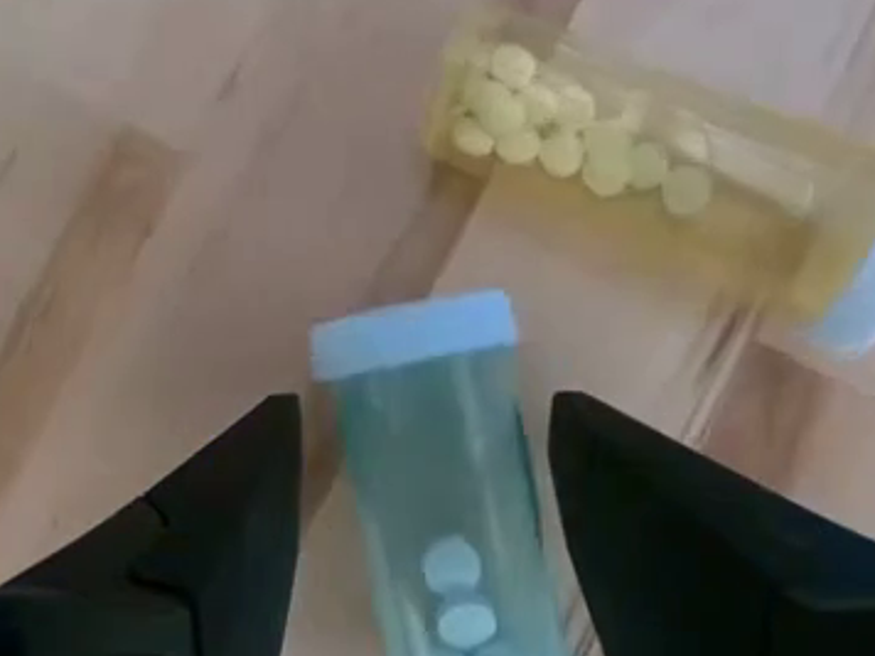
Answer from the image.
### In image space from the wrist cam, does the gripper go up or down toward the white cap at 453,325?
Camera frame says up.

